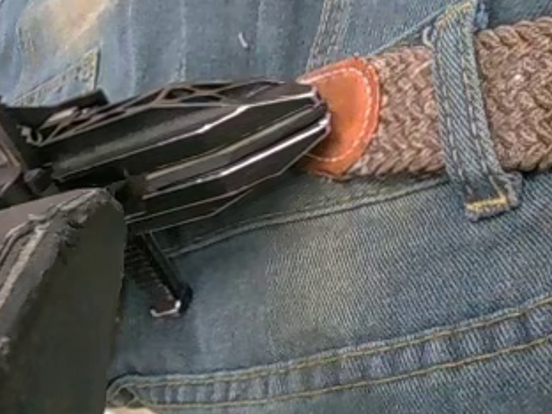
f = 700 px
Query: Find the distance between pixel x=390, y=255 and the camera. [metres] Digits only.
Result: 0.168
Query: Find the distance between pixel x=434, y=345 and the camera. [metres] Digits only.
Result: 0.151
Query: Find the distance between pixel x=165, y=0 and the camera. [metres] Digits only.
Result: 0.319
